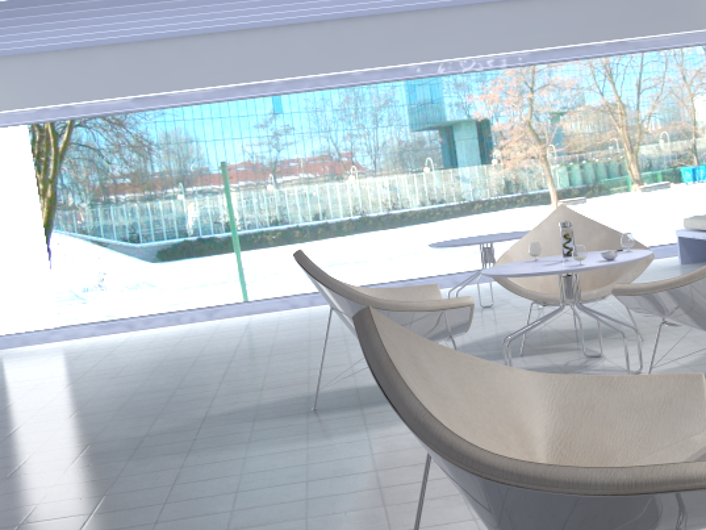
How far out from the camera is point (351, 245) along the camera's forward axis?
39.5ft

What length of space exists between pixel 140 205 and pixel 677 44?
216 inches

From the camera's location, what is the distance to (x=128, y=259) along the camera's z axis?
12.0 m

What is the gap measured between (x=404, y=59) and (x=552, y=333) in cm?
404

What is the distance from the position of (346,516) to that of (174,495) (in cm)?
87

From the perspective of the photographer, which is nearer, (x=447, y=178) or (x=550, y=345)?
(x=550, y=345)

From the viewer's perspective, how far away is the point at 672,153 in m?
12.1

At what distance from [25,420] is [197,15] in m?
4.13

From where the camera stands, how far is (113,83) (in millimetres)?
10109

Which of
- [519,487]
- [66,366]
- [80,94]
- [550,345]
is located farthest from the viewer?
[80,94]

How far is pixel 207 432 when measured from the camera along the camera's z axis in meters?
5.35

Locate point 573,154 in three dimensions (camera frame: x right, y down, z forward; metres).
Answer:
(2.31, -1.16, 12.07)

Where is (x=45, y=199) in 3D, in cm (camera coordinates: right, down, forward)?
(-305, -65, 1191)

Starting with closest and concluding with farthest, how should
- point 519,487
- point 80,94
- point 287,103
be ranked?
point 519,487
point 80,94
point 287,103

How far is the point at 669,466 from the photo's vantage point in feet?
6.55

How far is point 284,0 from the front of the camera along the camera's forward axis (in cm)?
905

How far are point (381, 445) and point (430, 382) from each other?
2058 millimetres

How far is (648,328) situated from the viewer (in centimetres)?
656

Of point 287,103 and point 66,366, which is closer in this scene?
point 66,366

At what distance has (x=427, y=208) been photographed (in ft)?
39.5

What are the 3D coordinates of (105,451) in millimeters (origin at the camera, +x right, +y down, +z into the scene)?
(-1082, 823, 5228)

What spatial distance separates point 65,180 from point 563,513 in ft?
34.2

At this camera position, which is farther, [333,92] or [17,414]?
[333,92]
